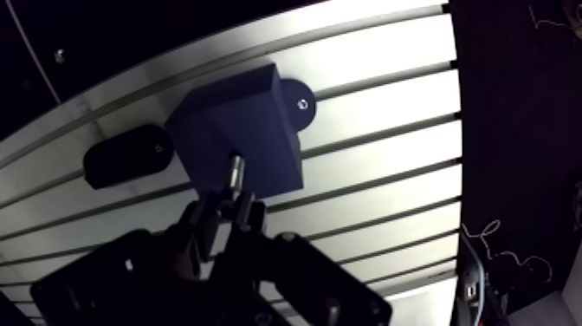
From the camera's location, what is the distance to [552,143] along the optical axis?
137.3 centimetres

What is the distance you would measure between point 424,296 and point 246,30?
0.392 metres

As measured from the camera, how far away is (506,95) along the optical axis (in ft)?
4.107

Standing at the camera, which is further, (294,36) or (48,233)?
(48,233)

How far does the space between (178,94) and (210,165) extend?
0.085 m

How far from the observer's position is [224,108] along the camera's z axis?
199 millimetres

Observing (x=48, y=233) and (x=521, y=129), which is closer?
(x=48, y=233)

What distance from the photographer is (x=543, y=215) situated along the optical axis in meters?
1.627

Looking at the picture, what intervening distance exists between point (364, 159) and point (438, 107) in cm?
8.4

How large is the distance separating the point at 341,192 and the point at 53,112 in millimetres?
301

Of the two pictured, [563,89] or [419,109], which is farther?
[563,89]

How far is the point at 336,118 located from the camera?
278mm

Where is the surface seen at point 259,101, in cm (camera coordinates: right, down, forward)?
(-1.7, -4.3, 19.7)

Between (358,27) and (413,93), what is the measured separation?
0.074m

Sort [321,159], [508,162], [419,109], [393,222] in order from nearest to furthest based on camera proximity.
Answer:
[419,109]
[321,159]
[393,222]
[508,162]

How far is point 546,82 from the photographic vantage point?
1204 mm

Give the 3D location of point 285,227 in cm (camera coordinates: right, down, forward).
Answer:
(-0.2, 5.7, 34.1)

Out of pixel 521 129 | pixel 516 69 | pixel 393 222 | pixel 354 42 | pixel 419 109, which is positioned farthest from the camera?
pixel 521 129

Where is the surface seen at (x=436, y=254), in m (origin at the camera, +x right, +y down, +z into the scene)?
(0.185, 0.102, 0.372)

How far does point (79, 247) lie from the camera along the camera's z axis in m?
0.363

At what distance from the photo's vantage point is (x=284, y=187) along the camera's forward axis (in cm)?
23.0

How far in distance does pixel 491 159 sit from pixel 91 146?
1668mm

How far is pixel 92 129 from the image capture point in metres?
0.277
